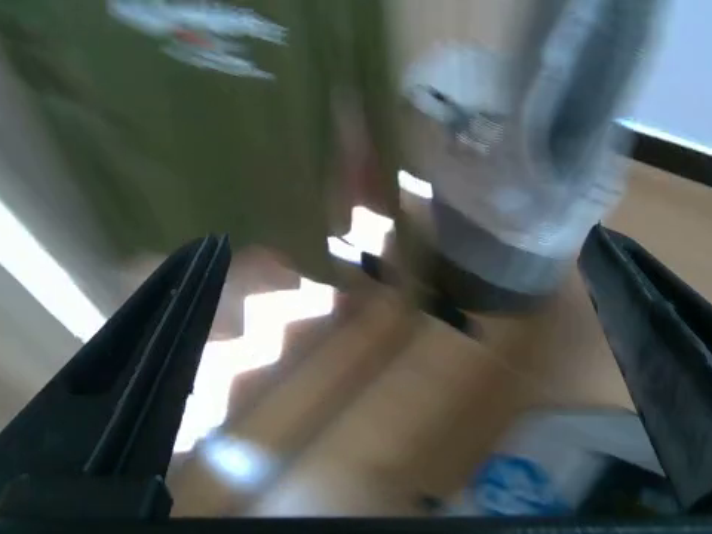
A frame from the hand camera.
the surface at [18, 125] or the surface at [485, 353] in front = The surface at [18, 125]
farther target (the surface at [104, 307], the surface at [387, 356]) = The surface at [387, 356]
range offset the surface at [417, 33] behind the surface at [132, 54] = 21.5 in
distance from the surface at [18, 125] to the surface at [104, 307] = 11.7 in
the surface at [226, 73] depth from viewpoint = 20.3 in
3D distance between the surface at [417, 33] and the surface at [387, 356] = 27.9 in
